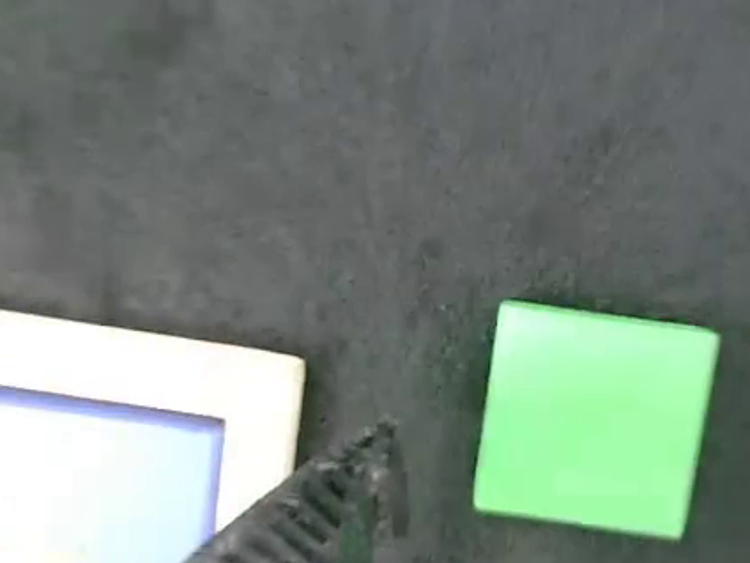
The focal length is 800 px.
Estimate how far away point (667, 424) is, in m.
0.128
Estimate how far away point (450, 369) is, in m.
0.141
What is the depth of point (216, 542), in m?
0.099
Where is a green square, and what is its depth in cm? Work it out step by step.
Location: (596, 408)
Endpoints: (487, 405), (701, 435)
Apparent span = √((701 - 487)² + (435 - 405)²) = 216 px
Real span ≈ 3.4 cm
Distance = focal length · real span / apparent span = 800 · 3.4 / 216 = 12.6 cm
